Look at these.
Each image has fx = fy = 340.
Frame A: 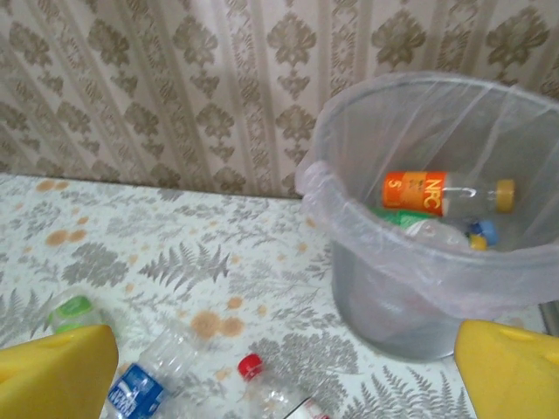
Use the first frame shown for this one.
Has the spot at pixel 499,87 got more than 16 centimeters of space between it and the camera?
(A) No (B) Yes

B

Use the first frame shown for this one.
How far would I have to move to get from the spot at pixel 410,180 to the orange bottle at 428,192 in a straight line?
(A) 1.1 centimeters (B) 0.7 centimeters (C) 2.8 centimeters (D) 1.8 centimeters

C

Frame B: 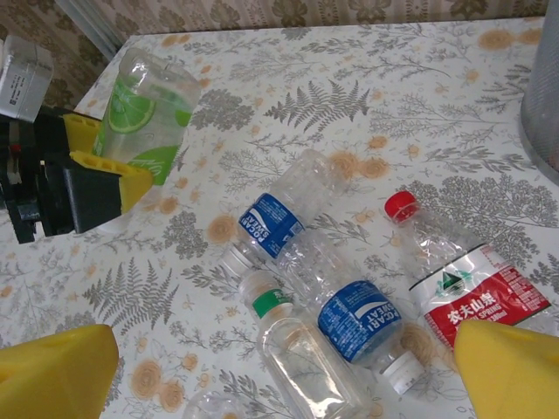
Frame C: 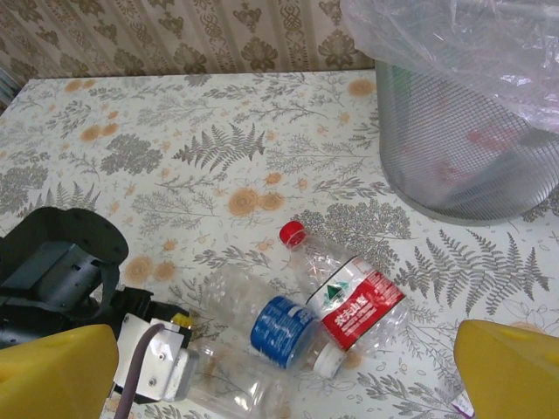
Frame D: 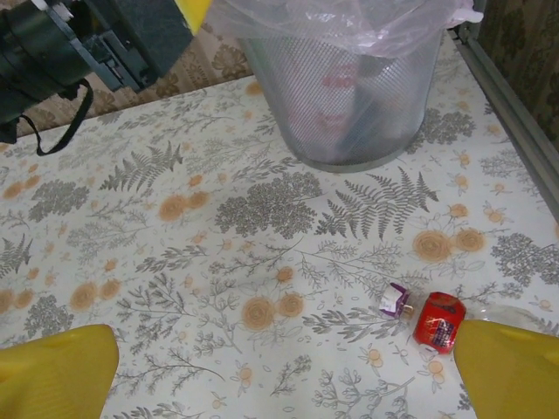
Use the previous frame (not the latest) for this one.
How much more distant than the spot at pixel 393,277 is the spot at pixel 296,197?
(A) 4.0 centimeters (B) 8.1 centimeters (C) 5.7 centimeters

B

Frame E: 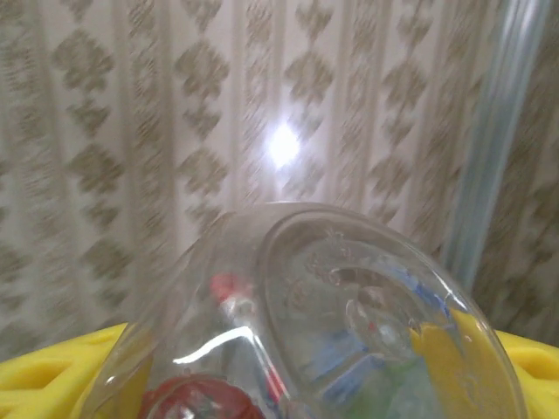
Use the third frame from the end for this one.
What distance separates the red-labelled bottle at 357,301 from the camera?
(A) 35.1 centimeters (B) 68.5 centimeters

A

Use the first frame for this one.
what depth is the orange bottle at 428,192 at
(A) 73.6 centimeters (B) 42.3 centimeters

B

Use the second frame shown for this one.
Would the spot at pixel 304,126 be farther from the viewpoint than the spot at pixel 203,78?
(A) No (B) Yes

A

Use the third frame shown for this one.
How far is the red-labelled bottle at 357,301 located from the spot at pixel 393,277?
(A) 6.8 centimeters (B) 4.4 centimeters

A

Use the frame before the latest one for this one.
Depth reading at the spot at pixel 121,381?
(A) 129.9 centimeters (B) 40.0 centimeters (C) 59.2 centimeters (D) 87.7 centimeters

B

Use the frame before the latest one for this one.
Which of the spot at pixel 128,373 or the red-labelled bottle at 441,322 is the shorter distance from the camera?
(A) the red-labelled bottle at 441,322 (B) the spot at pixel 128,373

A

